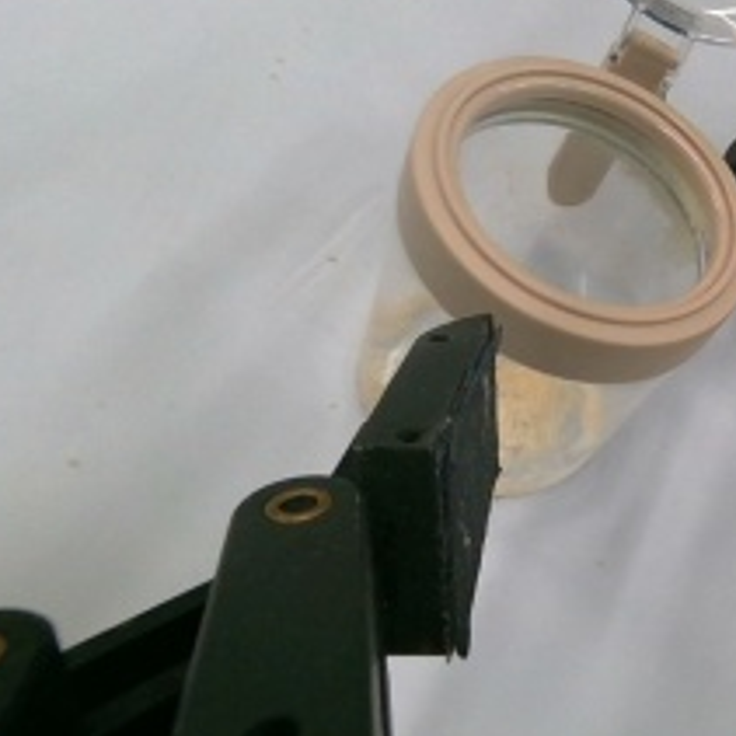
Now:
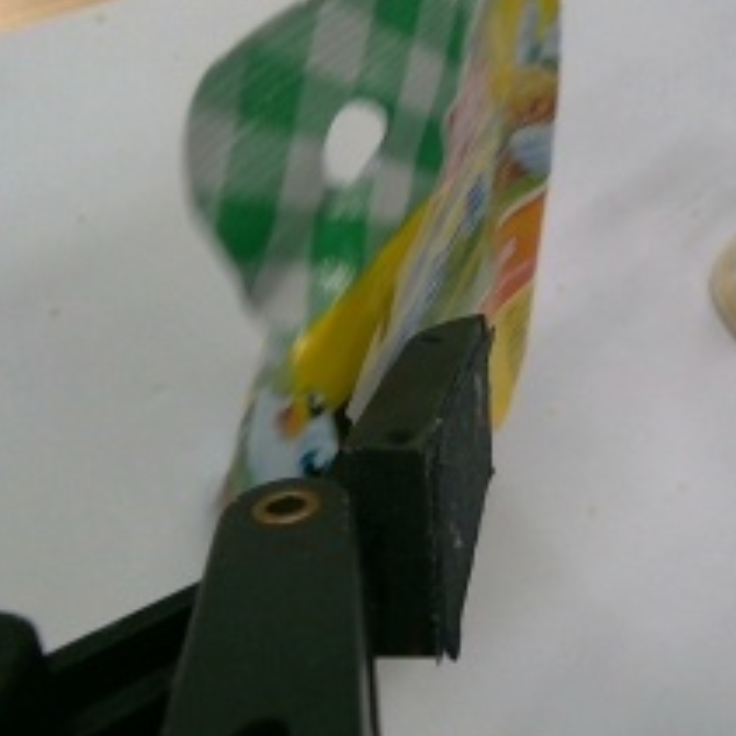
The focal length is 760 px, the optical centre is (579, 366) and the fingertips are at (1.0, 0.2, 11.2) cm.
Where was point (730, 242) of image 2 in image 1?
[375, 305]
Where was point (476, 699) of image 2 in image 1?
out of view
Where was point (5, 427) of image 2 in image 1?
out of view
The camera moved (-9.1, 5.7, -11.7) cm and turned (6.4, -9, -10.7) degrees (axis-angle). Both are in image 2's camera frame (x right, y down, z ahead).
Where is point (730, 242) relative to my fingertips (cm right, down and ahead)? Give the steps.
Same point in image 1: (375, 305)
Lens distortion: small
Without the rotation = (375, 305) rotated by (-6.4, 9, 10.7) degrees = (505, 366)
Parallax in x = 505 - 730 = -225 px
Pixels from centre = 505 - 579 = -74 px
Depth = (focal length * move right - pixels from centre * move ahead) / parallax = (760 * (-9.1) - (-74) * (-11.7)) / (-225) = (-6916 - 865.8) / (-225) = -7781.8 / (-225) = 34.6 cm
Right of the camera = (x - centre x) * depth / focal length = (730 - 579) * 34.6 / 760 = 6.9 cm
Down from the camera = (y - centre y) * depth / focal length = (242 - 366) * 34.6 / 760 = -5.6 cm
Offset = (right, down, depth) - fingertips = (6.9, -5.6, 34.6) - (1.0, 0.2, 11.2) = (5.9, -5.8, 23.4) cm
Would the fingertips close on that exact spot? no
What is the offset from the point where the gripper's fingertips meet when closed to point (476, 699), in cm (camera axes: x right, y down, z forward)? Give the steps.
Same point in image 1: out of view, so can't triangulate
Depth ~ 22.5 cm
Right of the camera = (x - centre x) * depth / focal length = (476 - 579) * 22.5 / 760 = -3.0 cm
Down from the camera = (y - centre y) * depth / focal length = (699 - 366) * 22.5 / 760 = 9.9 cm
Offset = (right, down, depth) - fingertips = (-3.0, 9.9, 22.5) - (1.0, 0.2, 11.2) = (-4.0, 9.7, 11.3) cm
Would the fingertips close on that exact spot? no
